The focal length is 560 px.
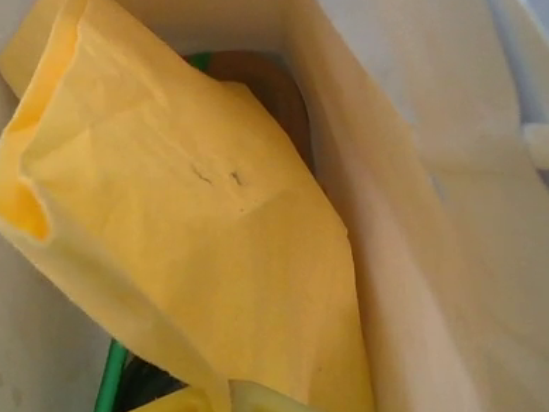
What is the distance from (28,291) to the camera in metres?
0.206

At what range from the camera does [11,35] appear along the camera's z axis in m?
0.167

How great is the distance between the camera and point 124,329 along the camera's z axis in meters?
0.085

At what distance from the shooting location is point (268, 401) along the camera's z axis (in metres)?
0.083
